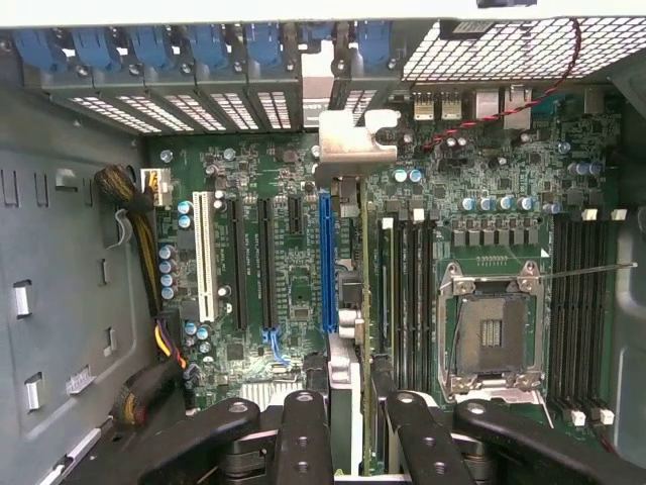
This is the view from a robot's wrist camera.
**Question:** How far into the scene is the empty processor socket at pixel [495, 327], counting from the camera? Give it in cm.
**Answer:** Roughly 28 cm from the viewpoint.

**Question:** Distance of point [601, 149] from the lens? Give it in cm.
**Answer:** It's roughly 27 cm from the lens.

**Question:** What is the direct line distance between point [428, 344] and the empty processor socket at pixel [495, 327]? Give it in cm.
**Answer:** Roughly 5 cm.

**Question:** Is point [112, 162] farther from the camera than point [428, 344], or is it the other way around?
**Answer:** point [428, 344]

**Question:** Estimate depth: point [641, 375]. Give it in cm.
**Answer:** Roughly 27 cm from the viewpoint.

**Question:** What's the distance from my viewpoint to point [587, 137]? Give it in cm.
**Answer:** Looks like 27 cm.

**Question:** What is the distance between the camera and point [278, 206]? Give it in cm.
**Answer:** Depth: 27 cm.

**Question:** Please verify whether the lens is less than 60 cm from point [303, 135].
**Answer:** Yes

